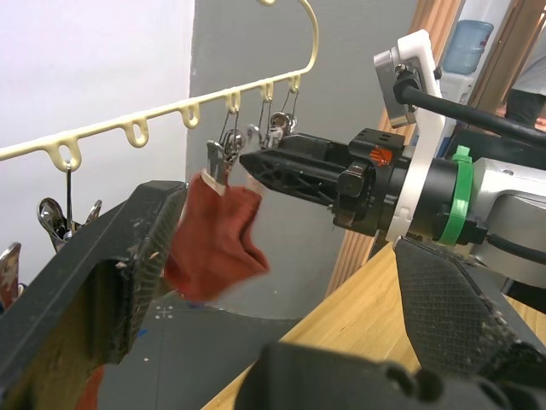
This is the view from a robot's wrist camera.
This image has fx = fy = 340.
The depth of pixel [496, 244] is 17.6 cm.
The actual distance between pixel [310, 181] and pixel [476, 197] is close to 9.1 cm.
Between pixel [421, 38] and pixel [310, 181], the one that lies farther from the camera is pixel [310, 181].
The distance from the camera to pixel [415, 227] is 19.2 cm.
